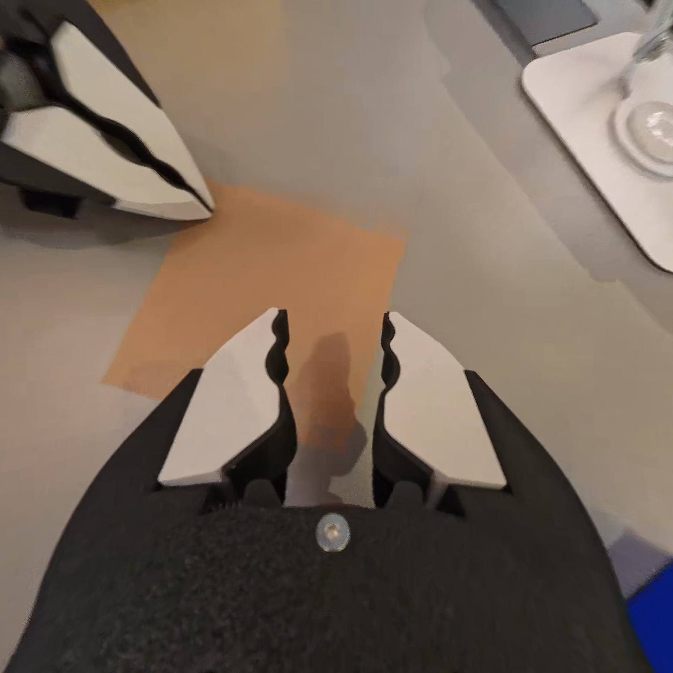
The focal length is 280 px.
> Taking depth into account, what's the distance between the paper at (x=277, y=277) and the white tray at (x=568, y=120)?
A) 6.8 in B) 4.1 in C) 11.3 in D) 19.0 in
C
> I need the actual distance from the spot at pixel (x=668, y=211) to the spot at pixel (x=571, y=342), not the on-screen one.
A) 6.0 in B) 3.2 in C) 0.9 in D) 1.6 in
A
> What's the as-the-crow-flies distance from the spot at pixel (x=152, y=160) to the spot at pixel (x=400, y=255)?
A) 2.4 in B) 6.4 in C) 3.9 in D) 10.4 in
B
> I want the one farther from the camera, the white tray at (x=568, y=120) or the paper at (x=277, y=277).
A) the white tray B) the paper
A
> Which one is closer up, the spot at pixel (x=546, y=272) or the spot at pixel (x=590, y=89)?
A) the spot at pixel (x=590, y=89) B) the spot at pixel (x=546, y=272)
B
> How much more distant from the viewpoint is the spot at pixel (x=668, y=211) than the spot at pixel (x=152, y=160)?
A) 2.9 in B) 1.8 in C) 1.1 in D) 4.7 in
A
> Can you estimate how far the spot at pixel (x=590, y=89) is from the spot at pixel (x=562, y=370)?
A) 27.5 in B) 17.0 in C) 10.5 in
C
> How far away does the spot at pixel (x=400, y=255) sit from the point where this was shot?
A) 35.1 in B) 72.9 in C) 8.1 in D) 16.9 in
C
